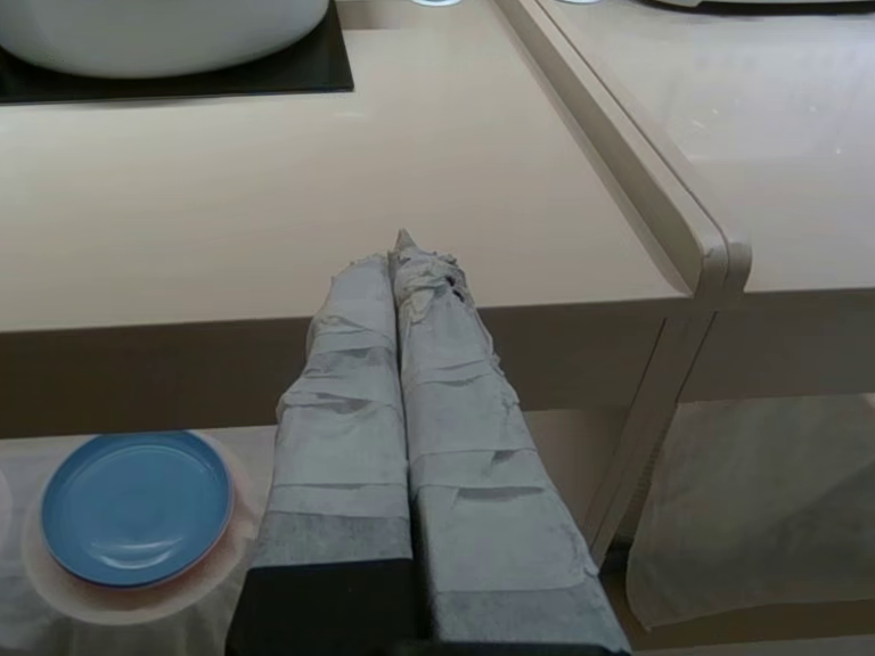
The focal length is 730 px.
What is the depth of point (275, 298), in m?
0.40
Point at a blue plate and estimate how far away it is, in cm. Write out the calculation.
Location: (139, 490)
Edge pixels: (42, 513), (231, 506)
Size in the image = sqrt((231 - 42)**2 + (513 - 506)**2) = 189 px
Real size ~ 19.3 cm
Depth = focal length * real size / size in the image = 730 * 19.3 / 189 = 74.5 cm
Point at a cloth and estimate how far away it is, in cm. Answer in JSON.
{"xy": [2, 630], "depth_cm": 69.4}
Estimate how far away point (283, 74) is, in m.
0.61
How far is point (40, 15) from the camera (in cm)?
56.9
